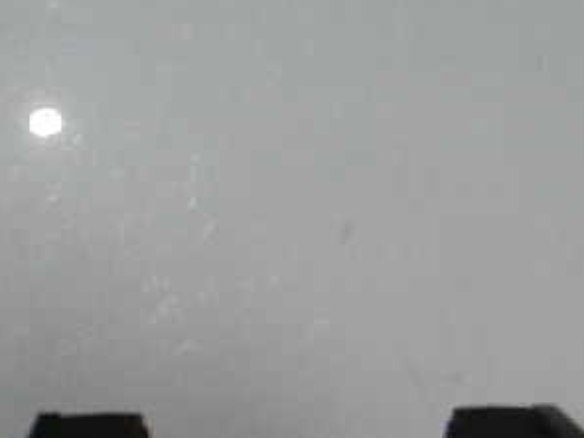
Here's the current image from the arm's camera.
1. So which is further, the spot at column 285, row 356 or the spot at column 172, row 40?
the spot at column 172, row 40
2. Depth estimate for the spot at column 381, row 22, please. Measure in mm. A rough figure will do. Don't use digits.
three hundred seventy-six millimetres
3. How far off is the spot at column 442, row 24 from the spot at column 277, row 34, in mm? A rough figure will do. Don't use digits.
sixty-five millimetres
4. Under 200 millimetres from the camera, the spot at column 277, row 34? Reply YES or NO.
NO
